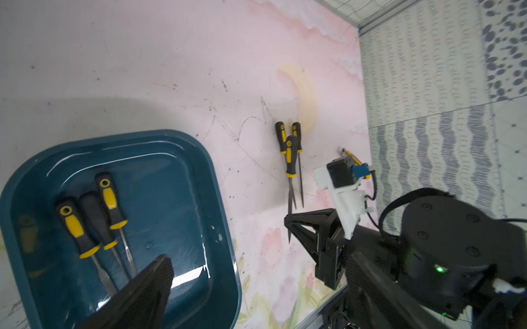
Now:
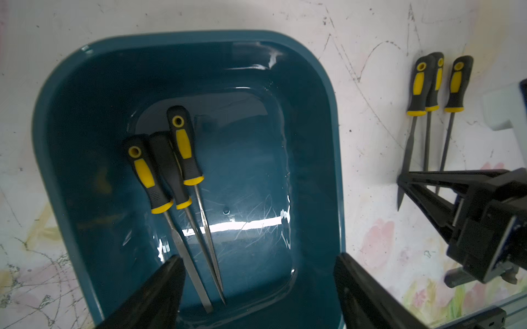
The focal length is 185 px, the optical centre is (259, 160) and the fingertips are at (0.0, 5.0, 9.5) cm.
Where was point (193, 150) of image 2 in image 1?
[118, 202]
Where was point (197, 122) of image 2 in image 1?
[120, 180]
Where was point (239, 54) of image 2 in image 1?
[150, 139]
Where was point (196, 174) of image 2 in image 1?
[120, 219]
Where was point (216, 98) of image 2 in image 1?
[135, 162]
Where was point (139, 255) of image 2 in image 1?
[67, 299]
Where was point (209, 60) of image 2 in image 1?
[129, 143]
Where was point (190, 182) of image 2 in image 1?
[116, 226]
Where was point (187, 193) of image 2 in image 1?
[113, 235]
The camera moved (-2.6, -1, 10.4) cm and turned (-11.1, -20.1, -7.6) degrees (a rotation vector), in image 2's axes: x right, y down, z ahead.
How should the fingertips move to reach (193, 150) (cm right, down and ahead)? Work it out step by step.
Same point in image 1: (118, 202)
Lens distortion: small
Corrected for the turn = (118, 202) rotated by (11.1, 20.1, 7.6) degrees = (202, 150)
Shift in x = 202 - 193 = 9 px, too small to triangulate
Depth by eye ≈ 15.2 cm
Right of the camera = (x - centre x) × depth / focal length = (193 - 259) × 15.2 / 185 = -5.4 cm
Down from the camera = (y - centre y) × depth / focal length = (150 - 160) × 15.2 / 185 = -0.8 cm
Offset = (right, down, depth) - fingertips = (-5.4, -0.8, 15.2) - (0.0, 5.0, 9.5) = (-5.4, -5.8, 5.7) cm
Between the fingers? no
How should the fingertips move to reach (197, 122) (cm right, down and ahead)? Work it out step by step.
Same point in image 1: (120, 180)
Lens distortion: small, but non-square pixels can throw off triangulation
Depth by eye ≈ 16.1 cm
Right of the camera ≈ -5.4 cm
Down from the camera ≈ -3.1 cm
Offset = (right, down, depth) - fingertips = (-5.4, -3.1, 16.1) - (0.0, 5.0, 9.5) = (-5.4, -8.1, 6.6) cm
Between the fingers? no
